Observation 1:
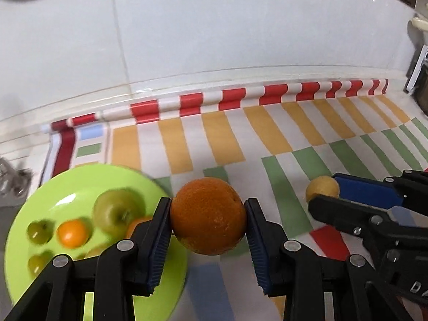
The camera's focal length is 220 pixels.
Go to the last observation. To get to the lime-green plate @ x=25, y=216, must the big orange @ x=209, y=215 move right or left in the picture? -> Left
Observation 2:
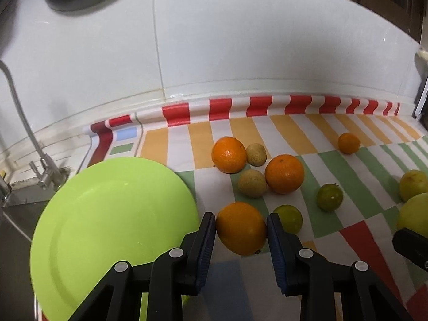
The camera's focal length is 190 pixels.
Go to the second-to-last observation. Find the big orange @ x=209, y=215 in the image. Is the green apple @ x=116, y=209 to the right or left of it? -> Left
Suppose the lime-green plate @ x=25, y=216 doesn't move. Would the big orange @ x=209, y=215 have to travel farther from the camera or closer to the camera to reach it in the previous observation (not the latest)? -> Farther
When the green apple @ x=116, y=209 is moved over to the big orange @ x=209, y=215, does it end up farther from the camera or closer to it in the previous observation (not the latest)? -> Closer
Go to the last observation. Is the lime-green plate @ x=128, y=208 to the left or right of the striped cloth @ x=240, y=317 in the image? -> Left
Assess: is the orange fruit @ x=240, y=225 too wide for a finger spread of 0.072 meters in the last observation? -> No
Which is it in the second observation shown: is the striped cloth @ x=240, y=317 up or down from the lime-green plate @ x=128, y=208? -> Down
